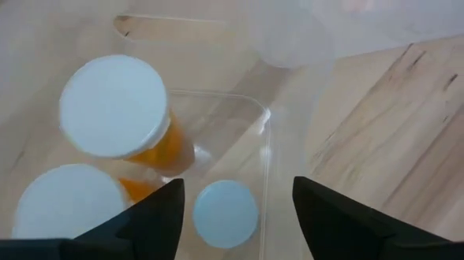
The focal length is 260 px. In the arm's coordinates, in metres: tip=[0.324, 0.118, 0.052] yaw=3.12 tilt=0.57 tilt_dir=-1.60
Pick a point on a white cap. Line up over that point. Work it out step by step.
White cap: at (114, 98)
Going straight down, the gripper lands at: (237, 188)
Error right in the picture ≈ -0.052 m
Error up in the picture ≈ 0.037 m
Picture right, in the arm's axes = (cos(yaw), sin(yaw)) = (cos(3.12), sin(3.12)) = (-1.000, 0.022)
Picture up, in the arm's axes = (-sin(yaw), cos(yaw)) = (-0.022, -1.000)
Move = error right * picture right + error up * picture up = -0.052 * (-1.000, 0.022) + 0.037 * (-0.022, -1.000) = (0.051, -0.038) m
Goal = tip + move = (0.324, 0.118) + (0.051, -0.038) = (0.375, 0.080) m
Distance to move = sqrt(0.051^2 + (-0.038)^2) = 0.064 m
Lined up before the move (within 0.02 m)? 0.064 >= 0.02, so no
